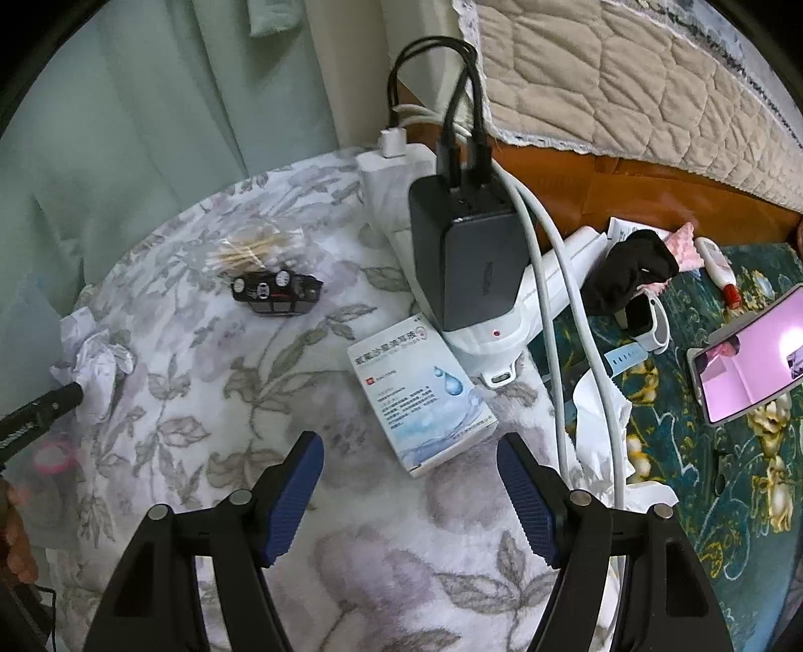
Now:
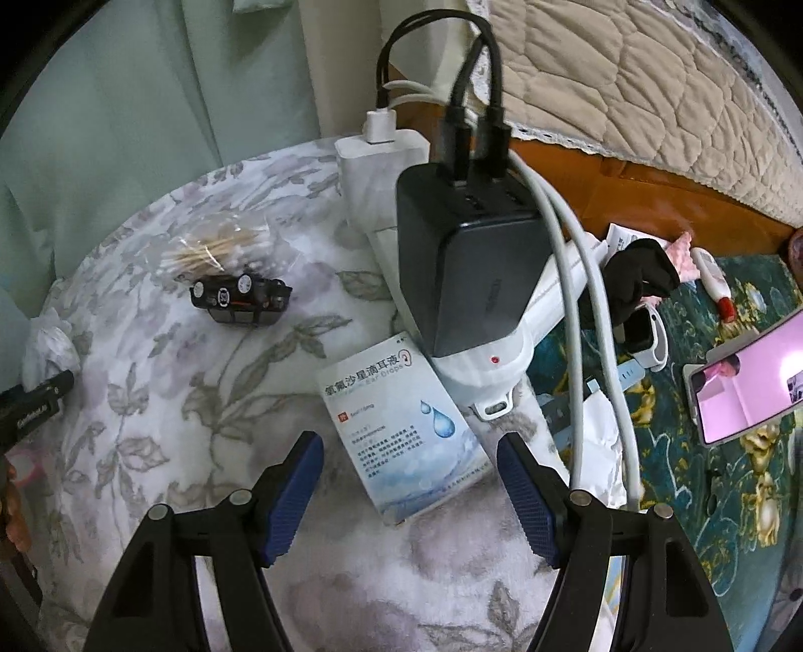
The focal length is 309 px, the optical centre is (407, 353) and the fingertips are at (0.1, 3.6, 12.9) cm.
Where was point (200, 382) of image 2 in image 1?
[240, 366]
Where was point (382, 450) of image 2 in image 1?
[402, 406]
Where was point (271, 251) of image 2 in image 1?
[304, 251]
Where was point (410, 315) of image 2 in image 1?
[426, 301]
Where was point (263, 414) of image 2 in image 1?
[299, 388]
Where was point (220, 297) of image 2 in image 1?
[259, 290]
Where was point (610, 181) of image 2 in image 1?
[605, 177]
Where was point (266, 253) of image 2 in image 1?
[300, 252]
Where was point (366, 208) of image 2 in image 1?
[385, 213]
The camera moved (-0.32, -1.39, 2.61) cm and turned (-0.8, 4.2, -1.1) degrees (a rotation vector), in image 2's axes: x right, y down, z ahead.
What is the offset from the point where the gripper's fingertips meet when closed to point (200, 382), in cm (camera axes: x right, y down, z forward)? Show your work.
Match in image 1: (240, 366)
Lens distortion: too large to triangulate
Depth: about 15.5 cm
Right of the camera: about -12.4 cm
Down from the camera: about 1.8 cm
From the fingertips = (right, down, depth) - fingertips = (-12.4, 1.8, 15.5) - (0.1, 3.6, 12.9) = (-12.5, -1.8, 2.6) cm
Between the fingers? no
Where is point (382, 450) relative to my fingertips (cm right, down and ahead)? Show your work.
Match in image 1: (402, 406)
Lens distortion: small
Corrected for the turn = (402, 406) rotated by (0.8, -4.2, 1.1) degrees = (378, 401)
Disparity in y = 401 - 450 = -49 px
Pixels from centre = 401 - 353 = 48 px
Depth = (focal length * move down - pixels from centre * move ahead) / disparity = (309 * (-1.39) - 48 * 2.61) / (-49) = (-429.51 - 125.28) / (-49) = -554.79 / (-49) = 11.3 cm
Right of the camera: about -0.9 cm
Down from the camera: about 3.7 cm
From the fingertips = (right, down, depth) - fingertips = (-0.9, 3.7, 11.3) - (0.1, 3.6, 12.9) = (-1.0, 0.1, -1.6) cm
Between the fingers? yes
